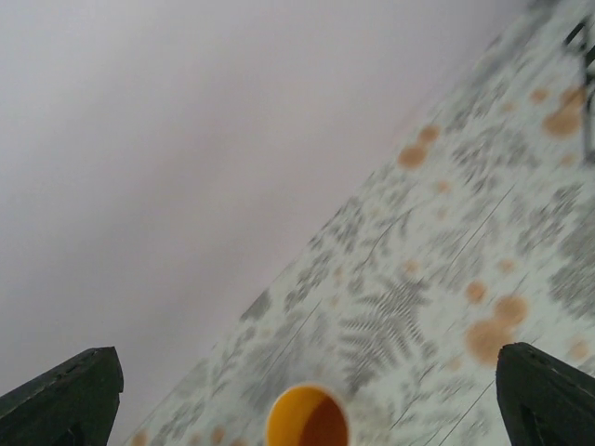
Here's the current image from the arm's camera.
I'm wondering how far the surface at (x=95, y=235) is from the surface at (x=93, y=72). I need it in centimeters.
15.6 cm
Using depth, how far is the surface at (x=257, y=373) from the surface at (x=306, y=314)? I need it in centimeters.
10.3 cm
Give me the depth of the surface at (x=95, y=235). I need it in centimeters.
39.4 cm
